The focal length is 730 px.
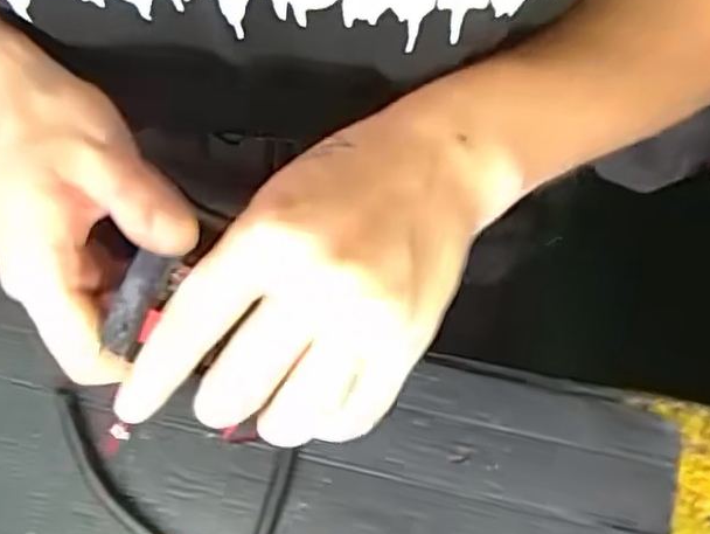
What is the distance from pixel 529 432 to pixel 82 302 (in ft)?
0.84

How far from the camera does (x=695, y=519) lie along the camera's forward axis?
1.317 feet

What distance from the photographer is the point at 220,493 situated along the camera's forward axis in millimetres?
362

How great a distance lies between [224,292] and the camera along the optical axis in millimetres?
243

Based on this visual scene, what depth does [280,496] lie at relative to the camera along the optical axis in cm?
36.5

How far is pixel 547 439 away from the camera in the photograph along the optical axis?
1.331 feet

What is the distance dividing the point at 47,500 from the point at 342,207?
0.23m

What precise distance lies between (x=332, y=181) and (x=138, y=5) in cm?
10.6

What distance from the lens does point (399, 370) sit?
0.863 ft

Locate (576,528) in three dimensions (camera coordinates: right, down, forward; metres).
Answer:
(0.112, 0.137, 0.388)

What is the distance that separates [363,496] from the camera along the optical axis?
380mm

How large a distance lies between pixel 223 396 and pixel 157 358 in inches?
1.10

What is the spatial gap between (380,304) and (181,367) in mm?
73

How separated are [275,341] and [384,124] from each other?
0.09 meters

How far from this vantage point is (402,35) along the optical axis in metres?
0.28

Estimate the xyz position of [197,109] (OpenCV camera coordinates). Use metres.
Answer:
(-0.086, -0.084, 0.390)

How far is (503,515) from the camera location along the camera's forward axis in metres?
0.39

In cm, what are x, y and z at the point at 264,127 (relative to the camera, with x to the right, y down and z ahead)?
(-5.1, -7.4, 39.5)
